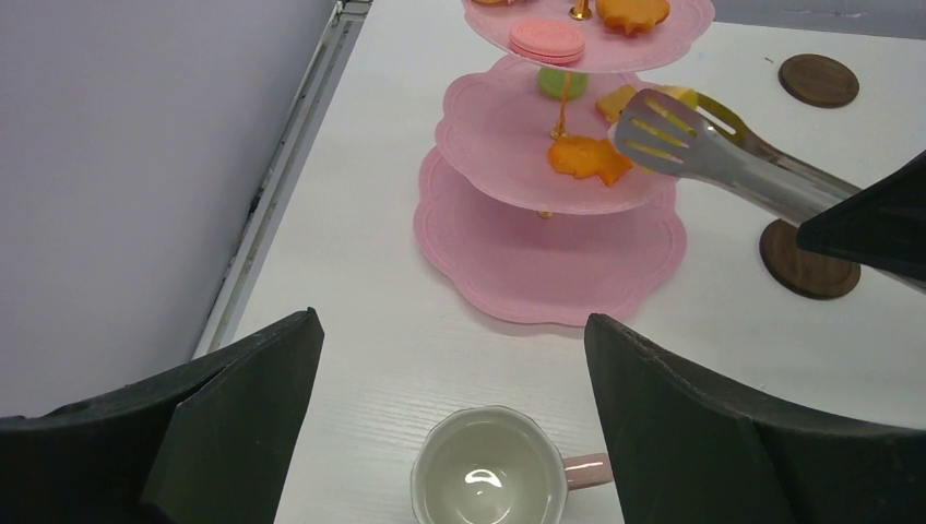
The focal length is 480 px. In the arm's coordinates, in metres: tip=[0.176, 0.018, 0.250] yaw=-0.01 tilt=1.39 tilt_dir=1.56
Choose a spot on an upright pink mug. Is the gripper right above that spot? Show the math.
Upright pink mug: pixel (488, 469)
Where the gripper would land: (465, 413)
Offset right in the image ~ 0.013 m
Offset up in the image ~ -0.027 m
Image right, in the arm's axes = (cos(yaw), sin(yaw)) = (cos(-0.01), sin(-0.01)) = (1.000, -0.010)
Image up, in the arm's axes = (-sin(yaw), cos(yaw)) = (0.010, 1.000)
Move = offset right * image right + offset up * image up = 0.013 * (1.000, -0.010) + (-0.027) * (0.010, 1.000) = (0.013, -0.027) m
New position = tip + move = (0.176, 0.018) + (0.013, -0.027) = (0.189, -0.009) m
Length of the move = sqrt(0.013**2 + (-0.027)**2) = 0.030 m
Lined up (within 0.02 m)? 0.030 >= 0.02, so no
